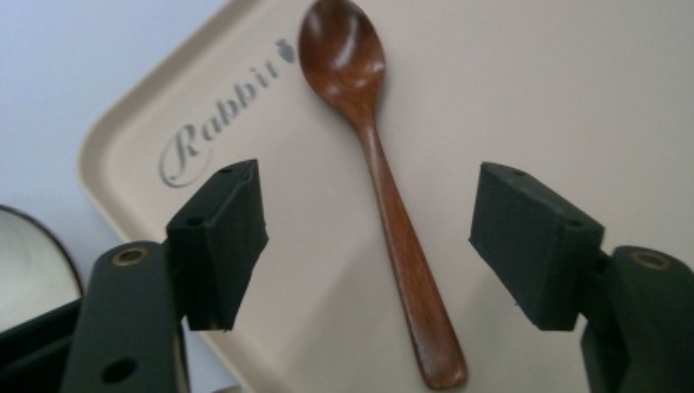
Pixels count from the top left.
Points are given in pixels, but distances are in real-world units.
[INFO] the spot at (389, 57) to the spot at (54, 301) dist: 19.6 centimeters
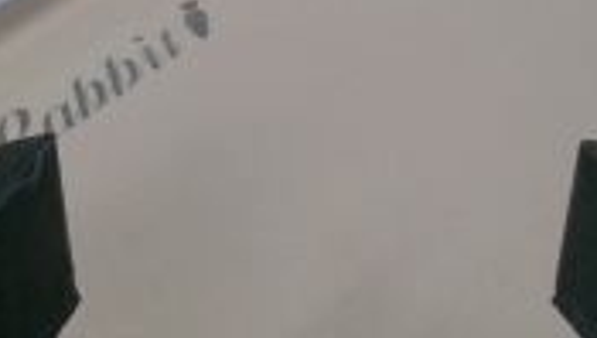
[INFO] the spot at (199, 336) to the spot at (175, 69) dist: 9.7 centimeters
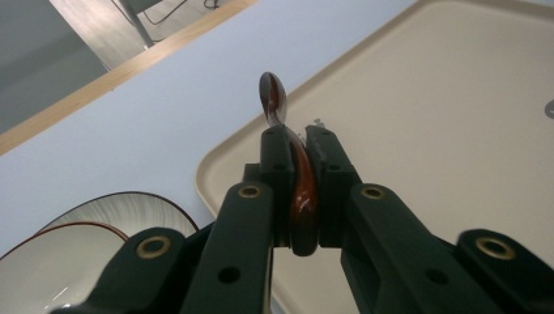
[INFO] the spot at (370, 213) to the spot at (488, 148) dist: 20.8 centimeters
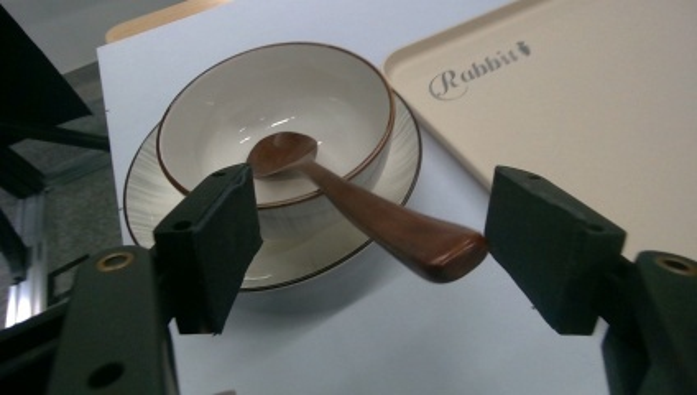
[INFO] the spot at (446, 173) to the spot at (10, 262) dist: 127.6 centimeters
